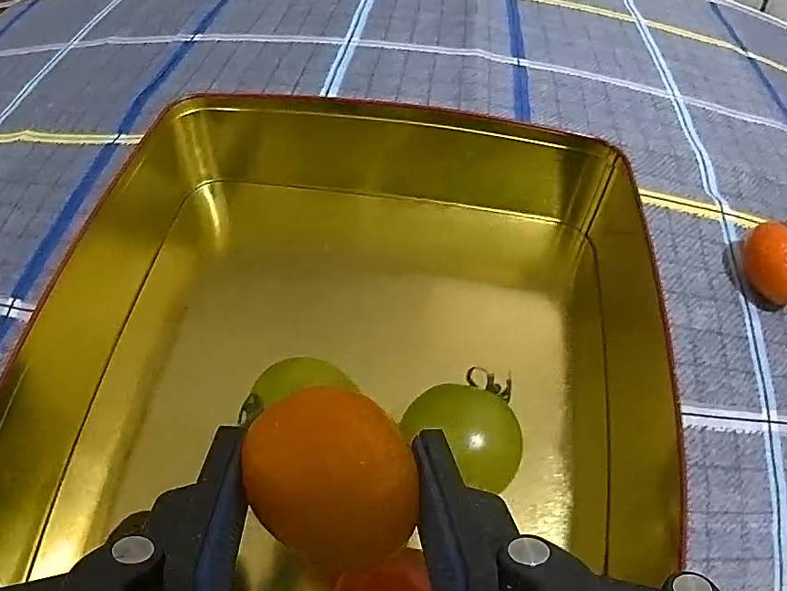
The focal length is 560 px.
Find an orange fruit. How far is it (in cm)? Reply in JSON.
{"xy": [327, 463], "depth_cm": 9.6}
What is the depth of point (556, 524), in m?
0.151
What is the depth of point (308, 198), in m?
0.230
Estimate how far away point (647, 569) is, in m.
0.112
